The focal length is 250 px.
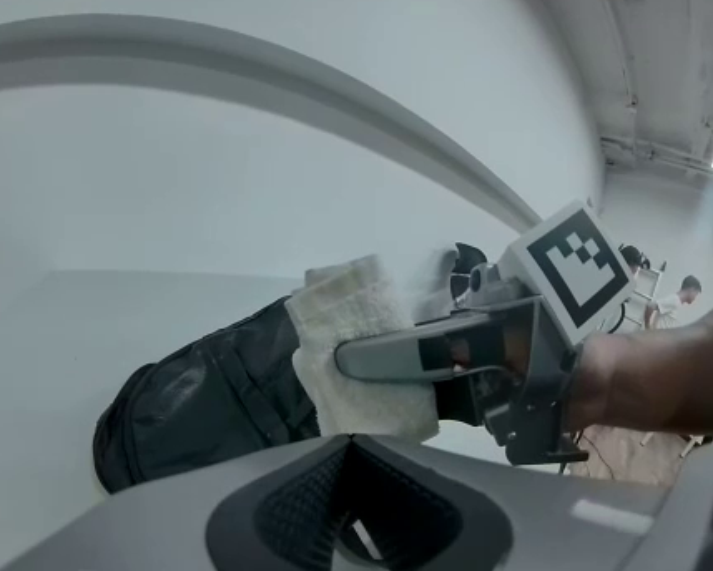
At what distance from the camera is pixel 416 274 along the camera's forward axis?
1360 millimetres

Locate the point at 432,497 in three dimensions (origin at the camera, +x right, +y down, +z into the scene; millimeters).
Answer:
(22, 60, 55)

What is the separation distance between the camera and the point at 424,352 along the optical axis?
0.14 metres

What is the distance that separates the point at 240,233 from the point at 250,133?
1.099 ft

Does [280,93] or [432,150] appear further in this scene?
[432,150]

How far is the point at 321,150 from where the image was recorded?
872 millimetres

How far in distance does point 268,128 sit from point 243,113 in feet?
0.31

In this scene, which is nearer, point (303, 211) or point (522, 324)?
point (522, 324)

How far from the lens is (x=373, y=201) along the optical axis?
1.06 m

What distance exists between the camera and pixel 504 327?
13.0 centimetres

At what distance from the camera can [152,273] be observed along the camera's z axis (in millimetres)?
688

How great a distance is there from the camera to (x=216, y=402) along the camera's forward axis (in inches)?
9.59

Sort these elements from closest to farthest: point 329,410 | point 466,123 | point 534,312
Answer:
point 534,312, point 329,410, point 466,123

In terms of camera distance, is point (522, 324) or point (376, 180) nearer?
point (522, 324)

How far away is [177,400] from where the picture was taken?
229mm

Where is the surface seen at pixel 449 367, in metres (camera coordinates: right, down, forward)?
(0.054, 0.046, 0.133)

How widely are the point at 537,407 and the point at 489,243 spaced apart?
5.727ft

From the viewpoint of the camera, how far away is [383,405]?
6.24 inches

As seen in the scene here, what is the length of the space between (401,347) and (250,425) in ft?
0.63

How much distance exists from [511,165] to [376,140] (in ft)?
2.90

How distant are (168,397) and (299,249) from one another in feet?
2.60

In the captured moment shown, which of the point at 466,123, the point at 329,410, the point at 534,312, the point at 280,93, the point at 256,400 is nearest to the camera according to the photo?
the point at 534,312

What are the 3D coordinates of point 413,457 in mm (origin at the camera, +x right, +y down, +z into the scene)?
(20, 61, 76)
